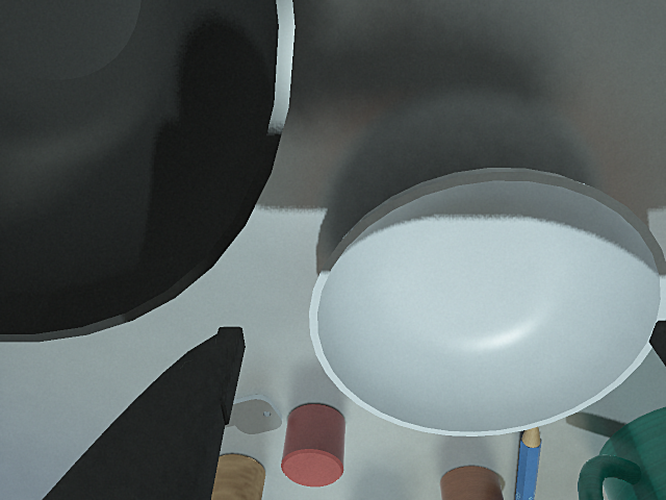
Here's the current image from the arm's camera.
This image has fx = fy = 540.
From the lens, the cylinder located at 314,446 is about 25.1 centimeters away.
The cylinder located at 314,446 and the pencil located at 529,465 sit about 11.4 centimeters from each other.
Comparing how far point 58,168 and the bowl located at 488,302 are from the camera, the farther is the bowl located at 488,302.
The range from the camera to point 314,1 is 16.5 centimeters.
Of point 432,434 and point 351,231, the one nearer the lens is point 351,231.
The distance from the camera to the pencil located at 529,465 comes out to 27.6 centimeters.
